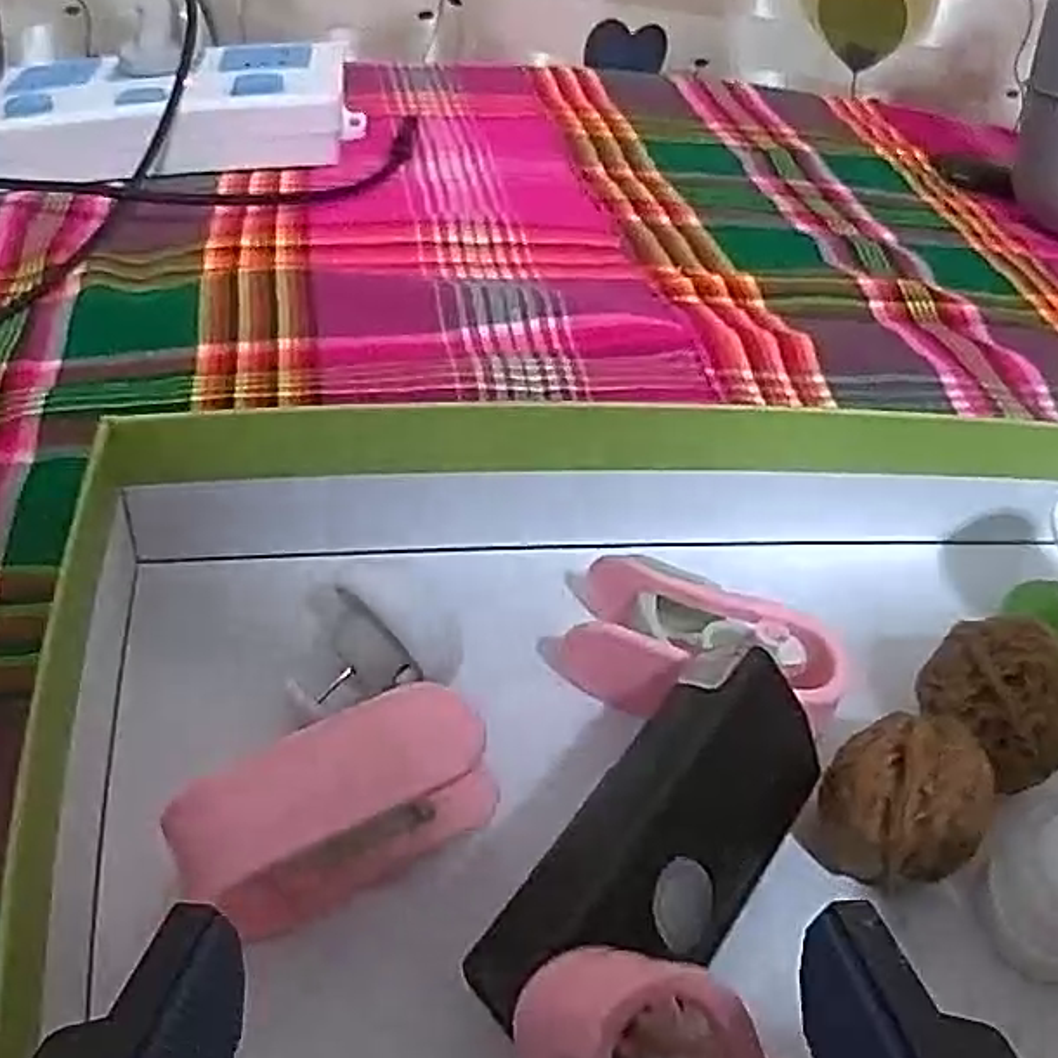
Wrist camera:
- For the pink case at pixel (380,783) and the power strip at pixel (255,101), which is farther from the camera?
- The power strip
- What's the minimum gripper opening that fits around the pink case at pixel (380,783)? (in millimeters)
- 25 millimeters
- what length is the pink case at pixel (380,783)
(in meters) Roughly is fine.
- 0.05 meters
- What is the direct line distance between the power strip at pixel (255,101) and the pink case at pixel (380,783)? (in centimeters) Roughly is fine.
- 27 centimeters
